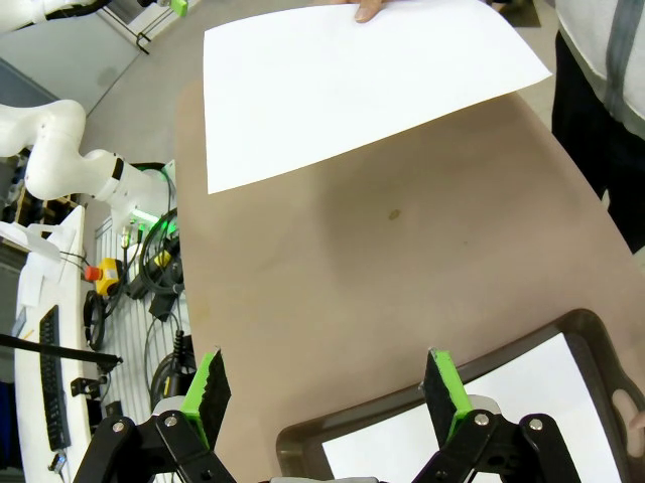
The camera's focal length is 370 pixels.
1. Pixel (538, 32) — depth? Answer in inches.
Roughly 56.1 inches from the viewpoint.
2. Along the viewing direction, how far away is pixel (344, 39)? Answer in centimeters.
Close to 32.3 centimeters.
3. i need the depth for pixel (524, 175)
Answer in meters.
It's roughly 0.394 meters from the lens.
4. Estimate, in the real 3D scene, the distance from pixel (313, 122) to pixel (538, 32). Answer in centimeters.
Estimated: 190.4 centimeters.
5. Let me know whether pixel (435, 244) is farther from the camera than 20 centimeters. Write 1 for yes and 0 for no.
1
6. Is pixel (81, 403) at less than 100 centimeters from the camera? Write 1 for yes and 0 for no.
1
